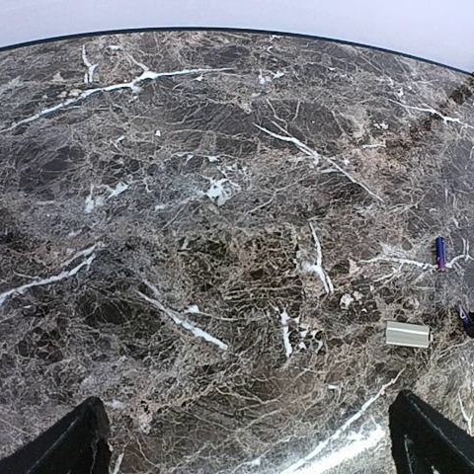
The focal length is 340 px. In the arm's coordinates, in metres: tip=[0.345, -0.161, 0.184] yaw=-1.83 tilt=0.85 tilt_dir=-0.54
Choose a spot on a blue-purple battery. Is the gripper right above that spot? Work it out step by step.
Blue-purple battery: pixel (440, 246)
Where the gripper would land: (183, 388)
Gap right in the picture ≈ 0.296 m
Gap up in the picture ≈ 0.140 m
Picture right, in the arm's axes = (cos(yaw), sin(yaw)) = (cos(-1.83), sin(-1.83)) = (-0.256, -0.967)
Picture up, in the arm's axes = (-sin(yaw), cos(yaw)) = (0.967, -0.256)
Move = gap right × picture right + gap up × picture up = 0.296 × (-0.256, -0.967) + 0.140 × (0.967, -0.256) = (0.060, -0.322) m
Goal = tip + move = (0.345, -0.161) + (0.060, -0.322) = (0.405, -0.483) m
Length of the move = √(0.060² + (-0.322)²) = 0.328 m
Lined up (within 0.02 m)? 0.328 ≥ 0.02, so no
